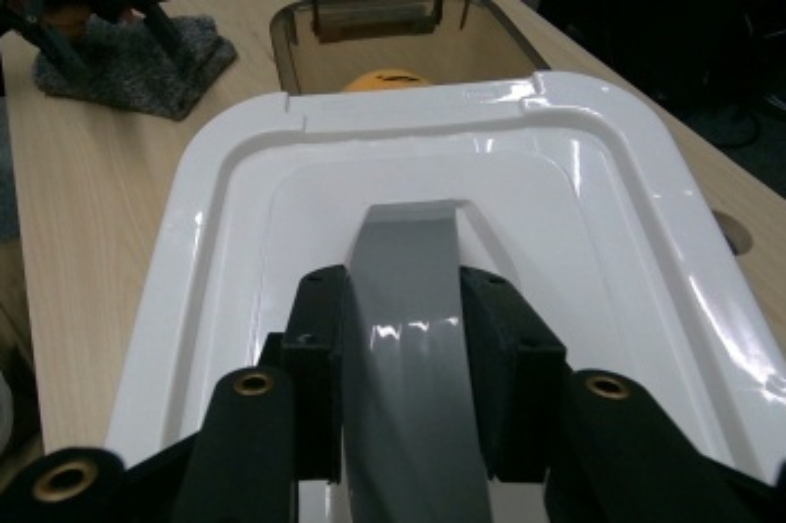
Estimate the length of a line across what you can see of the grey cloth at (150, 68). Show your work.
True span: about 17.8 cm
Edge pixels: (34, 68), (225, 68)
Span in the image = 225 - 34 = 191 px
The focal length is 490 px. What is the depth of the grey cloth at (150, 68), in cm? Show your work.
Distance from the camera = focal length * true span / span in the image = 490 * 17.8 / 191 = 45.7 cm
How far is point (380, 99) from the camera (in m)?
0.183
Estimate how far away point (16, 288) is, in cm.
45.0
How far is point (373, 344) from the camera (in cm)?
8.5
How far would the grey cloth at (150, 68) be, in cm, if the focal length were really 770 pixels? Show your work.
Distance from the camera = focal length * true span / span in the image = 770 * 17.8 / 191 = 71.8 cm
